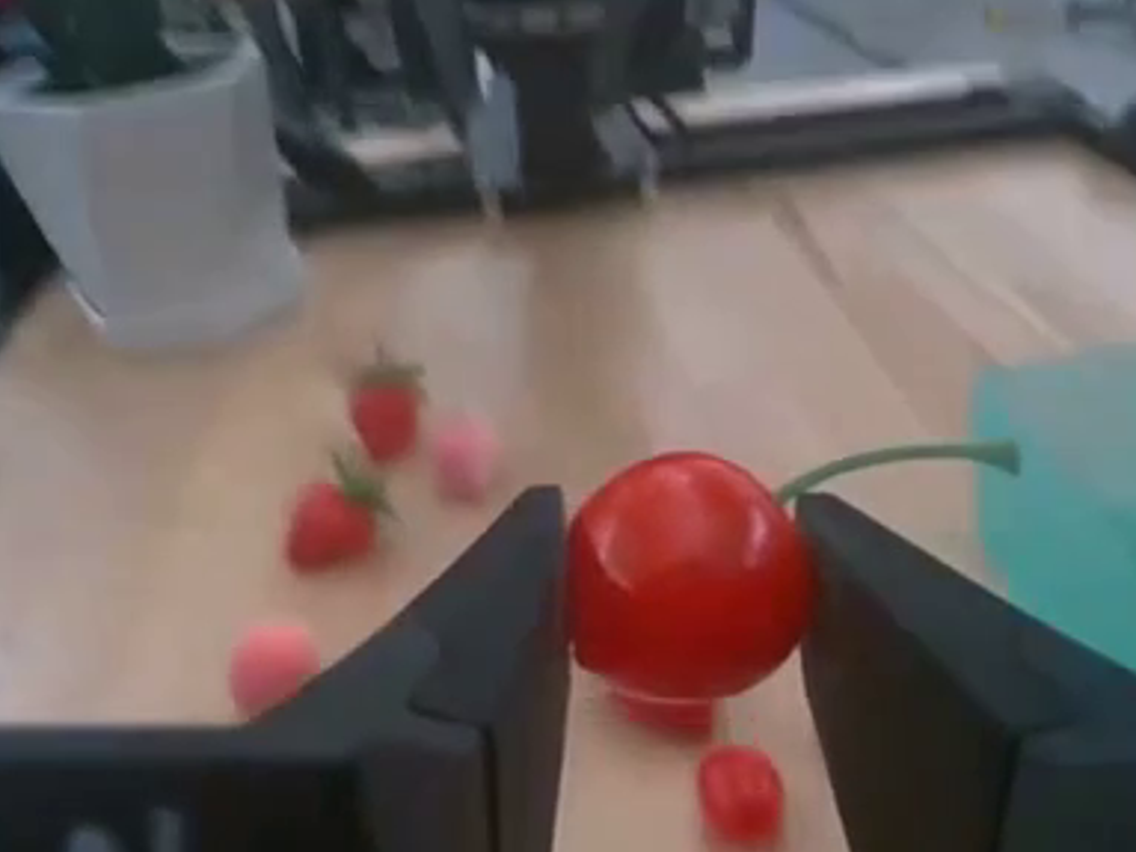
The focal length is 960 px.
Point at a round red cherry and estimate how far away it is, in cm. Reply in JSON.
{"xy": [689, 580], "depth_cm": 9.2}
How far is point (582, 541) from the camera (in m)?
0.098
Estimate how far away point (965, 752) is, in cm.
6.5
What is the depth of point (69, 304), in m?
0.601
